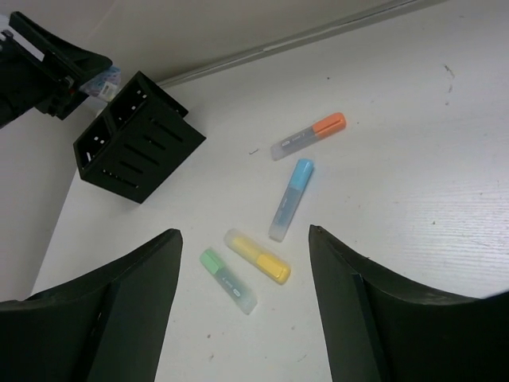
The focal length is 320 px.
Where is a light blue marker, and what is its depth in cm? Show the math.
Position in the image: (303, 170)
Endpoints: (274, 239), (307, 159)
Size in the image = √((307 − 274)² + (239 − 159)²) = 87 px
Physical size ≈ 11.9 cm
Distance = focal length × physical size ÷ size in the image = 320 × 11.9 ÷ 87 = 43.8 cm
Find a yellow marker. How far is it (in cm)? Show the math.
Position in the image: (237, 242)
Endpoints: (251, 263), (262, 247)
Size in the image = √((262 − 251)² + (263 − 247)²) = 19 px
Physical size ≈ 2.6 cm
Distance = focal length × physical size ÷ size in the image = 320 × 2.6 ÷ 19 = 43.8 cm
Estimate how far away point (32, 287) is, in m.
0.763
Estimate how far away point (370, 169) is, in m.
0.406
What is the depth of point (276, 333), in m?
0.392
